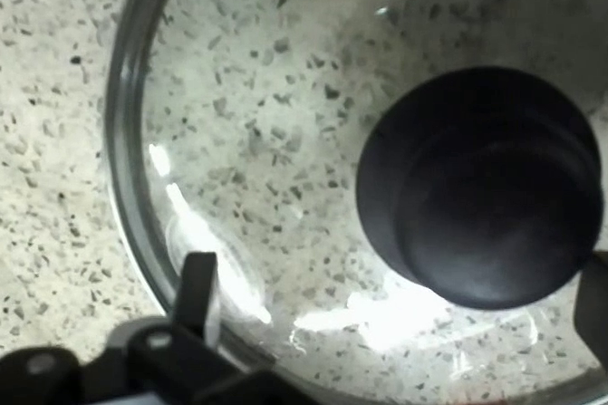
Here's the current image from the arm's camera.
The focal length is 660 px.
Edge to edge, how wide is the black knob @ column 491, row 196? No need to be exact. 5 centimetres
